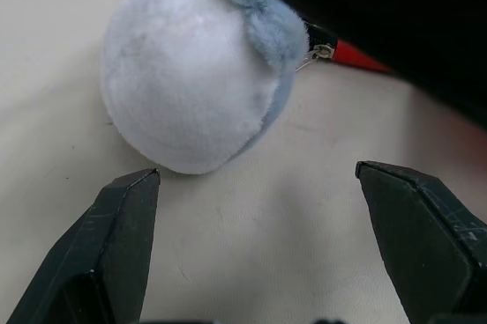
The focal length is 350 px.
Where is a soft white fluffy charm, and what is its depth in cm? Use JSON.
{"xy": [204, 51], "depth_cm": 10.0}
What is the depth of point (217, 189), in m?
0.143
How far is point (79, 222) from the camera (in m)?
0.070
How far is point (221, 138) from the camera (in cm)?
11.3
